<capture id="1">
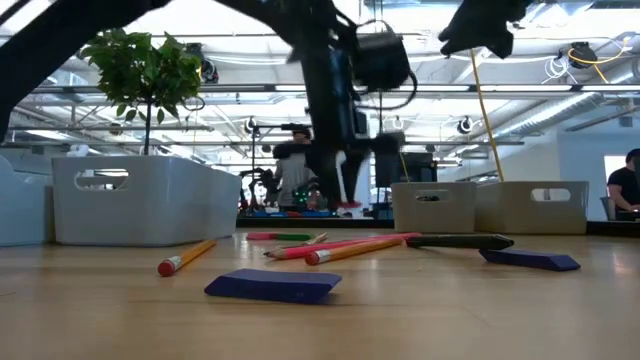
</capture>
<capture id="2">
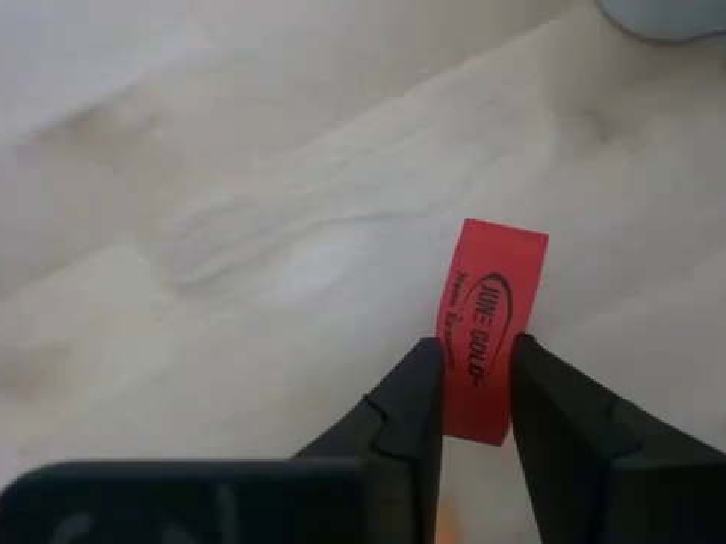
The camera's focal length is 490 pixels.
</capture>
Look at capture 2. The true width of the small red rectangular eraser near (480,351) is 0.017 m.
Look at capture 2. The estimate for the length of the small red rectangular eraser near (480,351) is 0.047 m.
